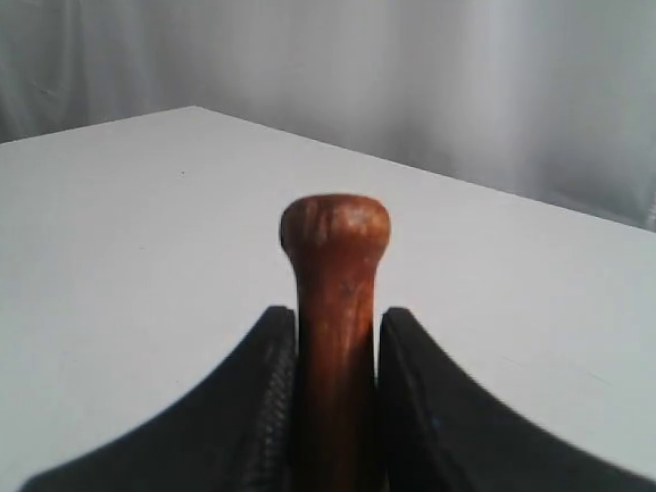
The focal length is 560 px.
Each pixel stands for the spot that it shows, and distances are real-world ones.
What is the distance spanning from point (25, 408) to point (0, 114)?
7.136 ft

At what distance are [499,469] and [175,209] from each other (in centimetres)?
59.1

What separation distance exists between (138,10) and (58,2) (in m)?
0.448

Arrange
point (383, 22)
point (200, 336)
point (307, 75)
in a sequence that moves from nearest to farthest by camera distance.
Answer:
point (200, 336) → point (383, 22) → point (307, 75)

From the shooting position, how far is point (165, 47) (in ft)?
3.776

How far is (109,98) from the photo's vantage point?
1.449 meters

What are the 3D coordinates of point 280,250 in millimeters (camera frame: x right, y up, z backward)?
(-44, -4, -520)

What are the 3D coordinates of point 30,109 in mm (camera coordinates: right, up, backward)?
(-1045, 480, -1968)

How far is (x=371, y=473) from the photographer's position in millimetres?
111

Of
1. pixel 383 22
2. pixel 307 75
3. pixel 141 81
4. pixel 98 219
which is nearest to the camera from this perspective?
pixel 98 219

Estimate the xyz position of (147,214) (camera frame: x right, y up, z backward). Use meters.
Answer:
(-0.196, 0.035, -0.609)

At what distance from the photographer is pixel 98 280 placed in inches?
19.01

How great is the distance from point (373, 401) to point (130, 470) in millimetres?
61

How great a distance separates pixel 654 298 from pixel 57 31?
1623 mm

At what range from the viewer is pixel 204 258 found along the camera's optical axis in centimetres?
51.2

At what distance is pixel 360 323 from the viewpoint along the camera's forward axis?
11.3 centimetres

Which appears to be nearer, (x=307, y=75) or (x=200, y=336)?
(x=200, y=336)

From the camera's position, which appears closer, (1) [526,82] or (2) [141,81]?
(1) [526,82]

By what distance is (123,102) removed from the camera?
1400 mm

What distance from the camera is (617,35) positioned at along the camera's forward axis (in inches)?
21.76

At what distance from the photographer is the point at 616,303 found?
421 mm

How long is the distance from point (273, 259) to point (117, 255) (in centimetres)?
14.8

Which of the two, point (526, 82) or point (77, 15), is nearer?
point (526, 82)
